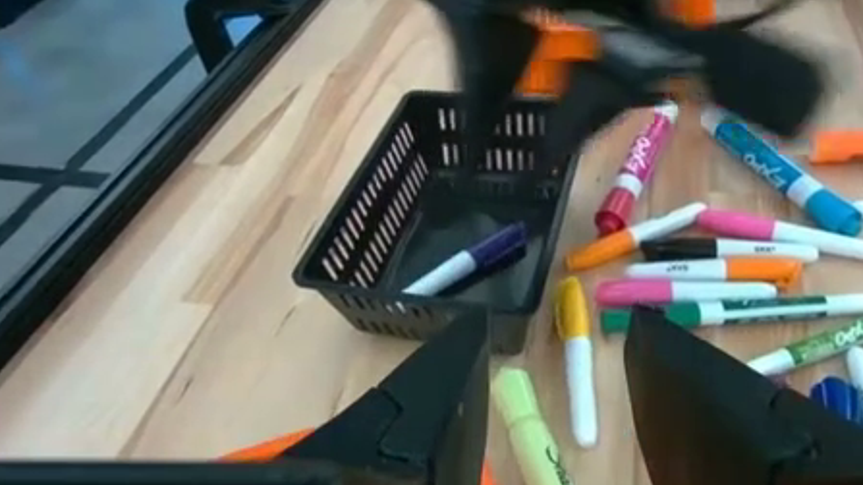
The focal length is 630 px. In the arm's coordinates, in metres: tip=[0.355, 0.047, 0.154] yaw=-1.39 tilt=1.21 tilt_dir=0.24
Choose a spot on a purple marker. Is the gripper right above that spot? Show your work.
Purple marker: at (472, 256)
Spot straight below the gripper: below the image
Gap right in the image: about -0.048 m
Gap up in the image: about 0.165 m
Image right, in the arm's axes = (cos(yaw), sin(yaw)) = (cos(-1.39), sin(-1.39)) = (0.180, -0.984)
Image up, in the arm's axes = (-sin(yaw), cos(yaw)) = (0.984, 0.180)
Move = gap right * image right + gap up * image up = -0.048 * (0.180, -0.984) + 0.165 * (0.984, 0.180) = (0.154, 0.077) m
Goal = tip + move = (0.355, 0.047) + (0.154, 0.077) = (0.509, 0.124) m
Length of the move = sqrt(0.154^2 + 0.077^2) = 0.172 m
Lined up (within 0.02 m)? 0.172 >= 0.02, so no
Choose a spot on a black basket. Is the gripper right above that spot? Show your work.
Black basket: at (445, 225)
Spot straight below the gripper: below the image
Gap right in the image: about -0.067 m
Gap up in the image: about 0.203 m
Image right, in the arm's axes = (cos(yaw), sin(yaw)) = (cos(-1.39), sin(-1.39)) = (0.180, -0.984)
Image up, in the arm's axes = (-sin(yaw), cos(yaw)) = (0.984, 0.180)
Move = gap right * image right + gap up * image up = -0.067 * (0.180, -0.984) + 0.203 * (0.984, 0.180) = (0.188, 0.102) m
Goal = tip + move = (0.355, 0.047) + (0.188, 0.102) = (0.543, 0.149) m
Length of the move = sqrt(0.188^2 + 0.102^2) = 0.214 m
Lined up (within 0.02 m)? 0.214 >= 0.02, so no
